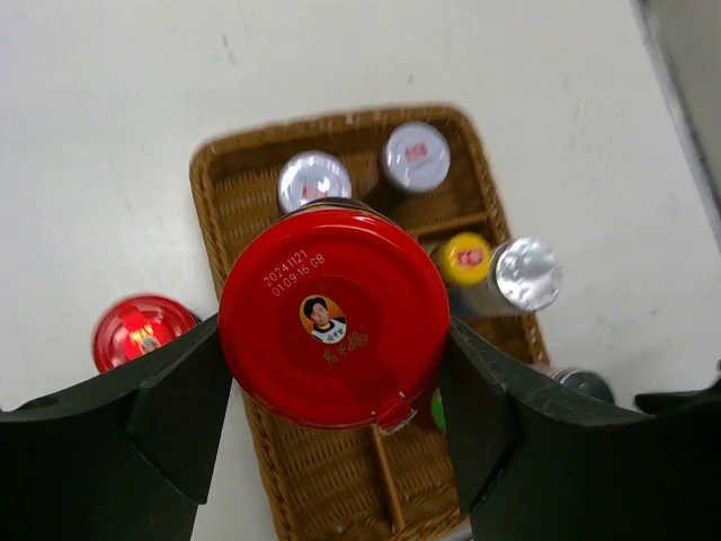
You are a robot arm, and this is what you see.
For a 0.1 m opening, is the red-lidded jar at column 334, row 320 narrow enough?
A: No B: Yes
B
How far away from the viewer does the red-lidded jar at column 334, row 320 sit?
A: 0.123 m B: 0.078 m
A
what depth is the wicker tray at column 354, row 485 at
A: 0.430 m B: 0.773 m
A
